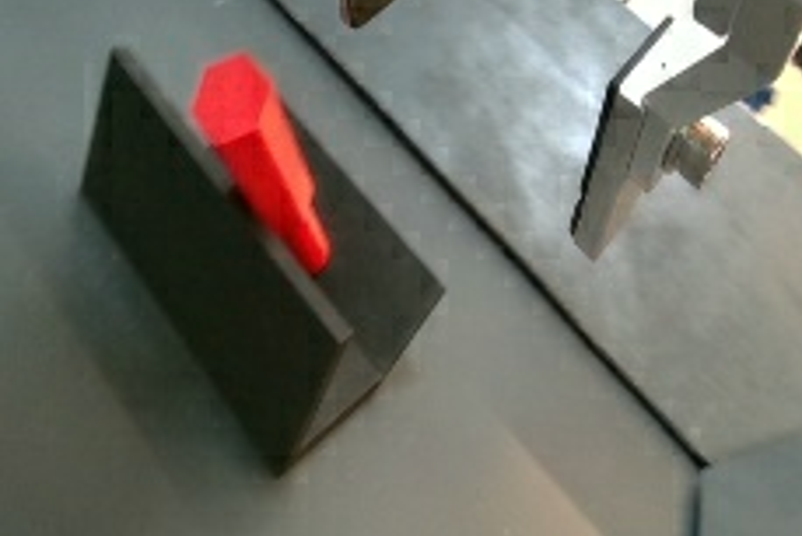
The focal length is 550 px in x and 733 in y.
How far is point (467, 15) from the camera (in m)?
0.450
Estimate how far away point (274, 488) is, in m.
0.177
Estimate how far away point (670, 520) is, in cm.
28.9
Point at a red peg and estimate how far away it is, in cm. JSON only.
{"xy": [239, 106], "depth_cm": 15.2}
